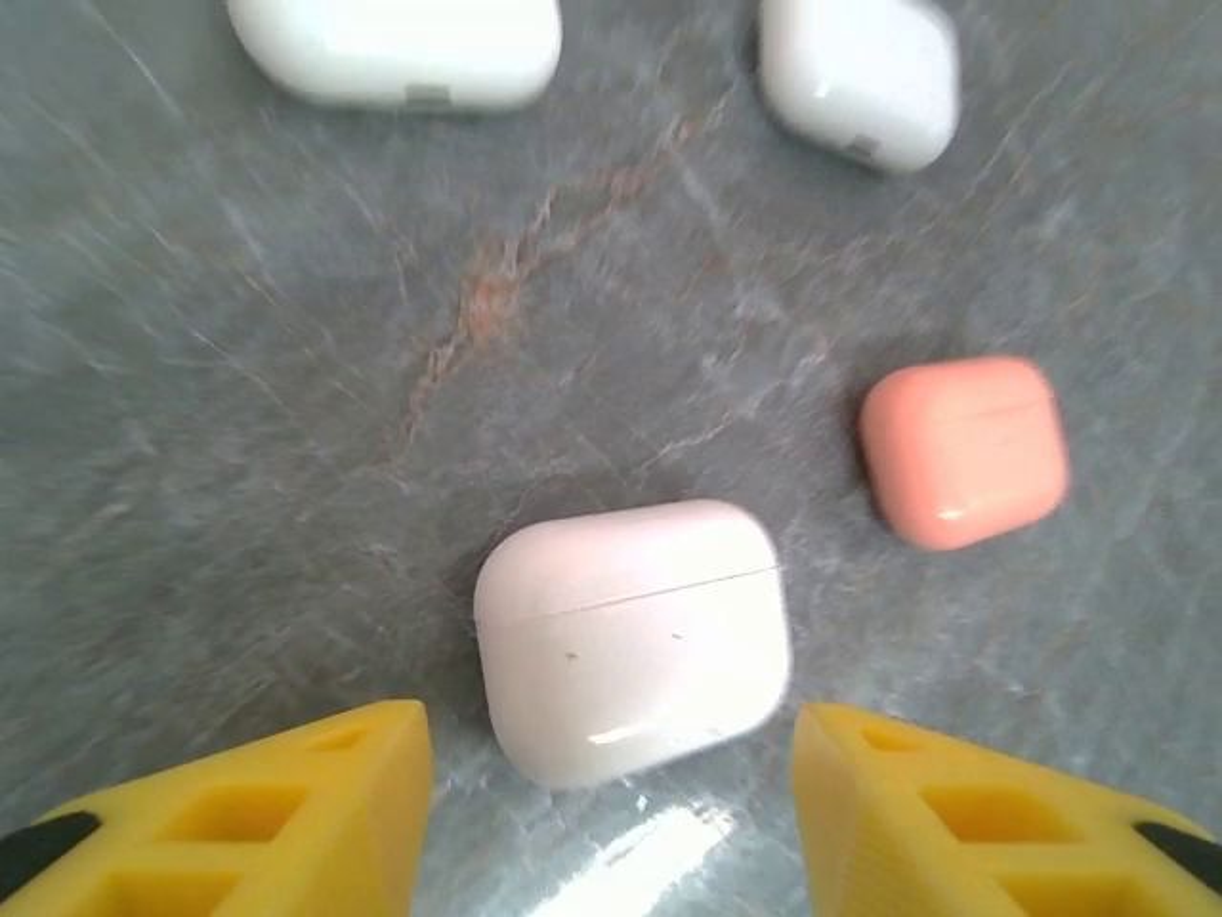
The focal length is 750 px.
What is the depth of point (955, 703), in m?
0.19
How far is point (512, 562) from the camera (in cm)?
12.3
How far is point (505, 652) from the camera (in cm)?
11.9
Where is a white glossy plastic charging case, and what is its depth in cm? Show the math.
Pixel: (634, 631)
Opposite edges: (615, 512), (652, 765)
Size in pixels = sqrt((652 - 615)^2 + (765 - 512)^2) = 256 px
True size ≈ 4.3 cm
Depth = focal length * true size / size in pixels = 750 * 4.3 / 256 = 12.6 cm
